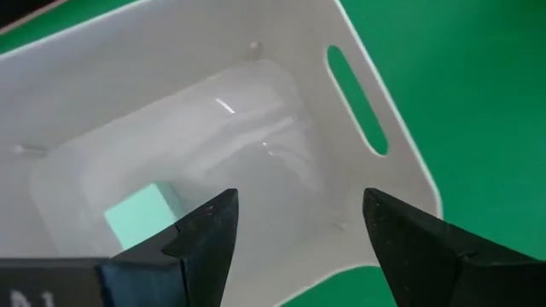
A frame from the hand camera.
Query: Would a person facing the camera need to reach to their right to get the mint cube at pixel column 146, row 212?
Result: yes
Query: If a crop mistakenly cut the part of the white bin at pixel column 358, row 51 out of the photo, which half was removed, left or right?
Result: right
